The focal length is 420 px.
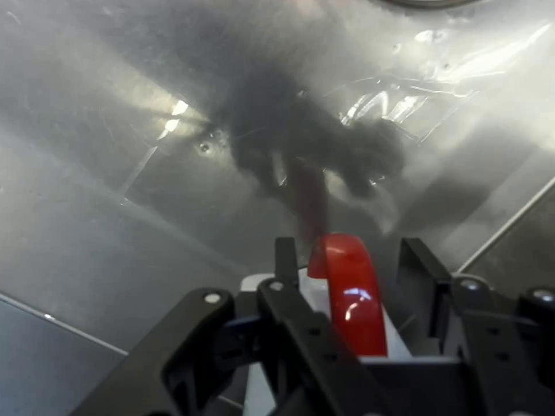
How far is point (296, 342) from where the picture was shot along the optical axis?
9.2 cm

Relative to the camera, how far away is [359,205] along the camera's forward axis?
0.718ft

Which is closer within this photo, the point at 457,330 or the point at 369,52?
the point at 457,330

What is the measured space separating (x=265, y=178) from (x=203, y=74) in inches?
2.21

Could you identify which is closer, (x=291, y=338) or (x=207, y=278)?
(x=291, y=338)

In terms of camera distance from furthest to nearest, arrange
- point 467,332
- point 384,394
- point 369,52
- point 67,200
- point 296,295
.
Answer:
point 67,200, point 369,52, point 296,295, point 467,332, point 384,394

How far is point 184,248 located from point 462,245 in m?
0.150

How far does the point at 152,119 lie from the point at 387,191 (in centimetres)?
11.9

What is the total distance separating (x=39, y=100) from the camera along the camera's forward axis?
189mm

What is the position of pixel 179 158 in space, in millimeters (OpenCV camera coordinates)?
(-47, -24, 204)

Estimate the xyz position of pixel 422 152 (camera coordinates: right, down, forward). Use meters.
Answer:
(0.071, -0.027, 0.208)

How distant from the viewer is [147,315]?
241 mm

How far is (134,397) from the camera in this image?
8.3 centimetres

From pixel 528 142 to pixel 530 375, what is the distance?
16.0 cm

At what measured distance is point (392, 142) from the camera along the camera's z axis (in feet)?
0.674

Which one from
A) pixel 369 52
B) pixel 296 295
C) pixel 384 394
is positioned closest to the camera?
pixel 384 394

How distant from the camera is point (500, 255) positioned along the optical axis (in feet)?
0.746

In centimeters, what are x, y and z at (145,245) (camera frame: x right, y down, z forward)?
(-6.9, 2.0, 22.2)

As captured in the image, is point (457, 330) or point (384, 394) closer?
point (384, 394)

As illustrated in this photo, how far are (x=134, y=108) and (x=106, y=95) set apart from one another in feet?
0.043

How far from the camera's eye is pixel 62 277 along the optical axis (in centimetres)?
22.7

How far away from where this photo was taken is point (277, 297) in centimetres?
11.9

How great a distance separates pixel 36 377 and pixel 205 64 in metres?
0.211
